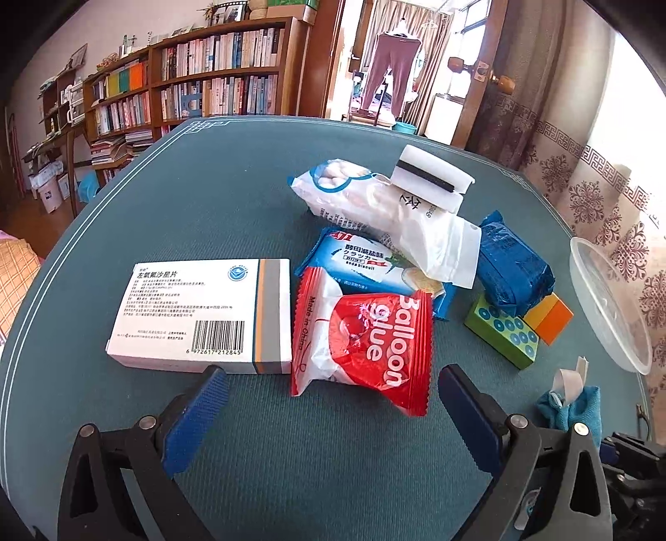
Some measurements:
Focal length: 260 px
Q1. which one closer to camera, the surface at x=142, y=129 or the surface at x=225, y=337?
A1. the surface at x=225, y=337

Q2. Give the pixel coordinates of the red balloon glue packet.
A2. x=360, y=346

